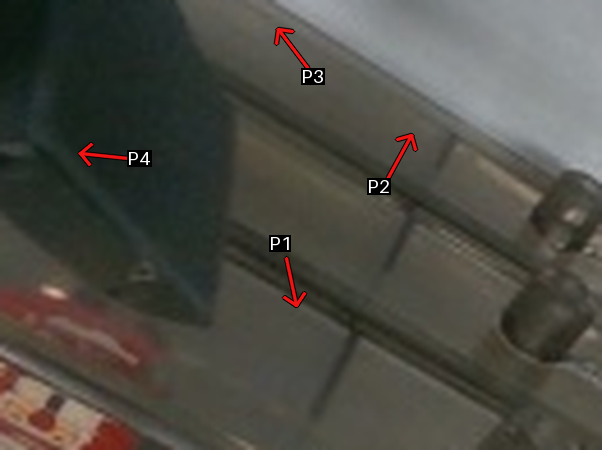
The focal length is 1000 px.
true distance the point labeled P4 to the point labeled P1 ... 51 mm
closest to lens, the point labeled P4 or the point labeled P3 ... The point labeled P4
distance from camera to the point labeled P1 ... 125 mm
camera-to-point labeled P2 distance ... 172 mm
